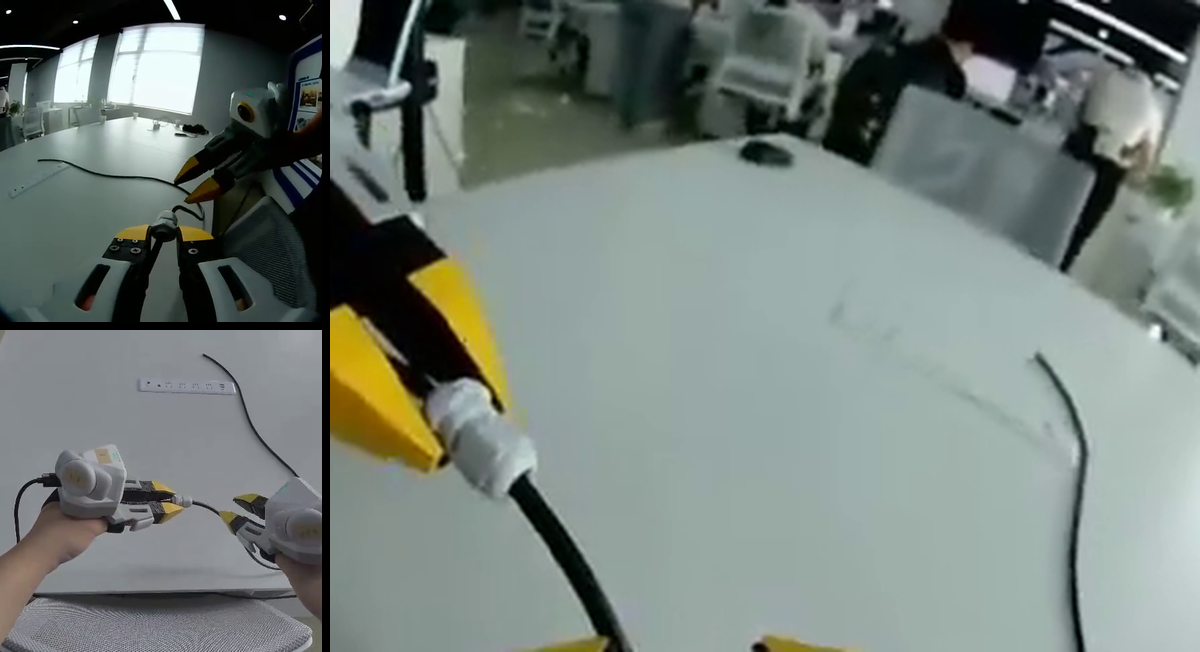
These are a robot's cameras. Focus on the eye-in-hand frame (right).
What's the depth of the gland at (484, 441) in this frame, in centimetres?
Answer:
12.2 cm
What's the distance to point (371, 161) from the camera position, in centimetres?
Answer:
15.4 cm
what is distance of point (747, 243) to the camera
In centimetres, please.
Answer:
70.4 cm
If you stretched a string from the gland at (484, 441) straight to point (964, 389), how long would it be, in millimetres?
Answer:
523 mm
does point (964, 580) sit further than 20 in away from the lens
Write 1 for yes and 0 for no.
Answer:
0
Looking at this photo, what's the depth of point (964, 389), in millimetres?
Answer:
567 mm
